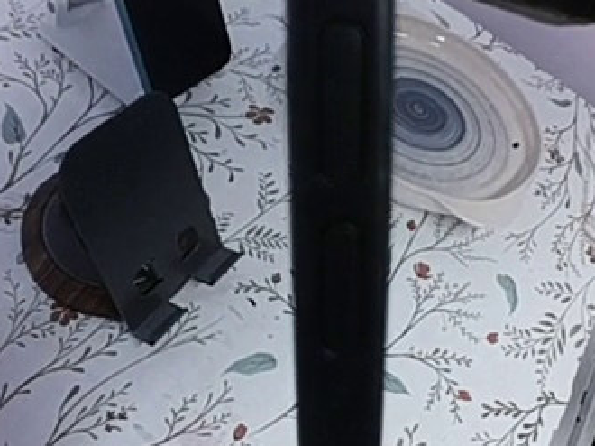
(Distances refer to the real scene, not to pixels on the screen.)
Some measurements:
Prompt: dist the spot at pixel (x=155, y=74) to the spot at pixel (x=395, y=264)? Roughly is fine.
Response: 17 centimeters

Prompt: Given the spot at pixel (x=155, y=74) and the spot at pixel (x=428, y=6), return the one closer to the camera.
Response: The spot at pixel (x=155, y=74)

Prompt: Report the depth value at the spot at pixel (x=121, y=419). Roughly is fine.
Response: 26 centimeters

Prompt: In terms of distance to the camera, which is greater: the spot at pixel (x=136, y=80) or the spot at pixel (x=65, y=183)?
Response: The spot at pixel (x=136, y=80)

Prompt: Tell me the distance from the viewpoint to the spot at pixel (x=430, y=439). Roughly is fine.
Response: 29 centimeters

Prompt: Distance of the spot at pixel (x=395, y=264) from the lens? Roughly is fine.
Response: 35 centimeters

